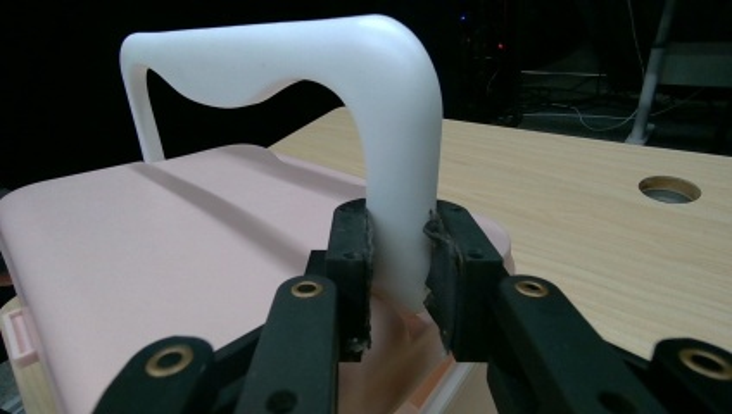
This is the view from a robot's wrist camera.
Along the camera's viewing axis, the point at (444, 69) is 5.7 ft out.
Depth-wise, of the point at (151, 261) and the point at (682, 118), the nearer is the point at (151, 261).
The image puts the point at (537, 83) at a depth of 6.7 ft.
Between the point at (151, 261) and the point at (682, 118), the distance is 6.6 ft.
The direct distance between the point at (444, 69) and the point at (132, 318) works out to 5.9 ft.
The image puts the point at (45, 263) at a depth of 0.5 ft.
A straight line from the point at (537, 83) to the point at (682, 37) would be 2.7 ft long.
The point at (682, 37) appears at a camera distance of 4.1 ft.
